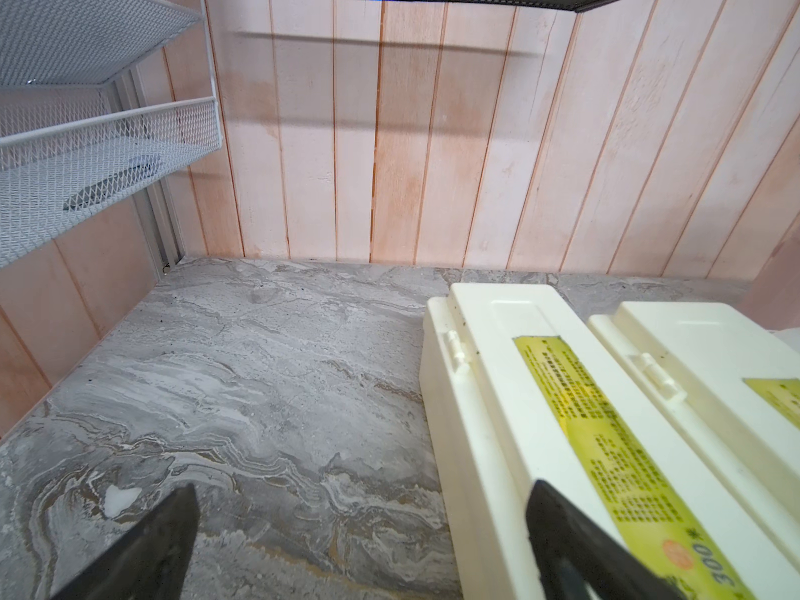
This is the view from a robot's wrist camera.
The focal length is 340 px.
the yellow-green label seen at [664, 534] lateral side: right
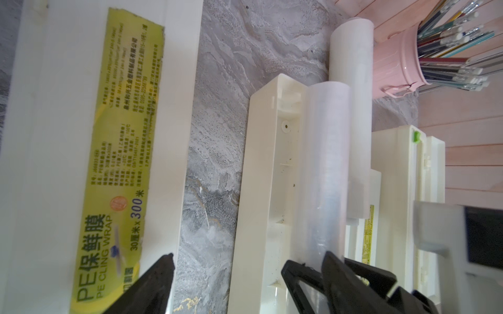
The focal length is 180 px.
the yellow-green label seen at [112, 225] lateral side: left
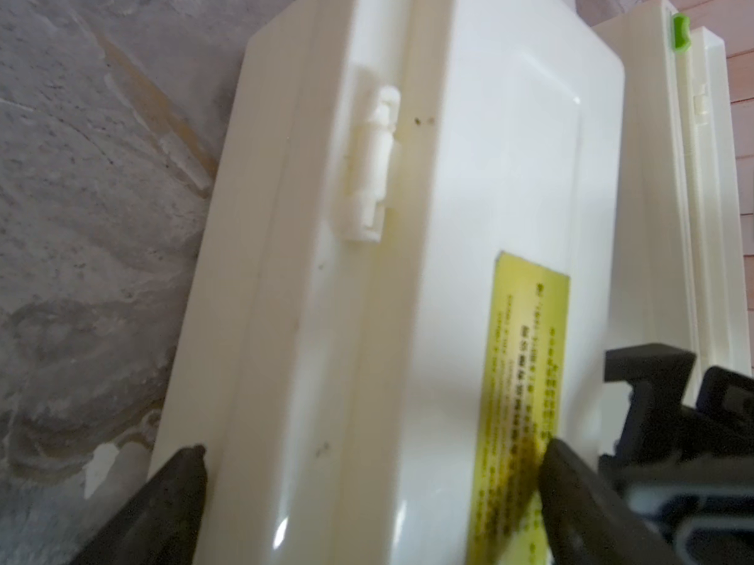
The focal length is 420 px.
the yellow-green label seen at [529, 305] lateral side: right
